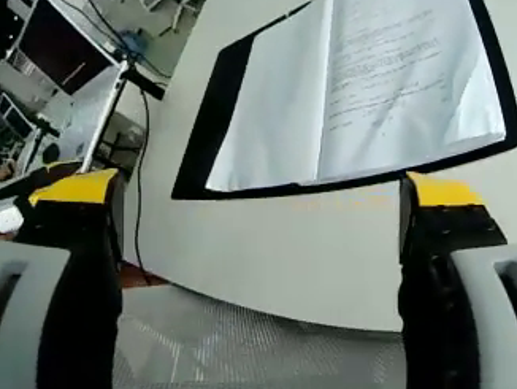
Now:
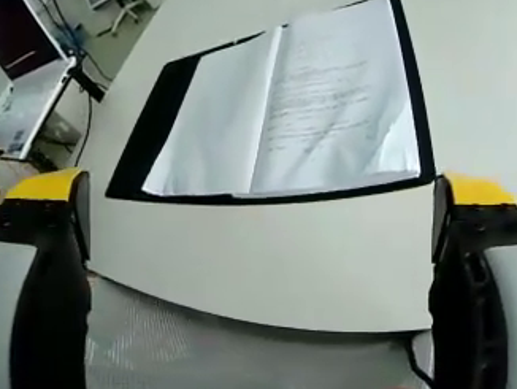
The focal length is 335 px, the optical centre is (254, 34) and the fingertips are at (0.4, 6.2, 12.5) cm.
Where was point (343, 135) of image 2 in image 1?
[414, 101]
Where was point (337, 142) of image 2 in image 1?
[408, 109]
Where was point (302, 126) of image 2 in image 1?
[367, 95]
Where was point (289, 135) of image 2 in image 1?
[354, 108]
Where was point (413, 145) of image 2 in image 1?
[494, 102]
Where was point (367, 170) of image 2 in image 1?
[446, 139]
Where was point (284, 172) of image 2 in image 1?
[353, 151]
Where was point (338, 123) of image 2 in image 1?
[407, 86]
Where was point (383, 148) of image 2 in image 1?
[461, 110]
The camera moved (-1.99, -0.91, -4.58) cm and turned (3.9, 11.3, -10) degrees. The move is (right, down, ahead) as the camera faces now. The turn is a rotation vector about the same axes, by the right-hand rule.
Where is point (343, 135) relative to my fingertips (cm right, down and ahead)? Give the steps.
Same point in image 1: (414, 101)
Lens distortion: too large to triangulate
Depth ≈ 34.3 cm
Right of the camera ≈ 9.6 cm
Down from the camera ≈ 11.0 cm
Offset = (right, down, depth) - fingertips = (9.6, 11.0, 34.3) - (0.4, 6.2, 12.5) = (9.2, 4.8, 21.8) cm
Between the fingers? no
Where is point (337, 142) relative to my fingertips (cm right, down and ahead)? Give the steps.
Same point in image 1: (408, 109)
Lens distortion: too large to triangulate
Depth ≈ 34.0 cm
Right of the camera ≈ 8.8 cm
Down from the camera ≈ 11.6 cm
Offset = (right, down, depth) - fingertips = (8.8, 11.6, 34.0) - (0.4, 6.2, 12.5) = (8.4, 5.4, 21.5) cm
Between the fingers? no
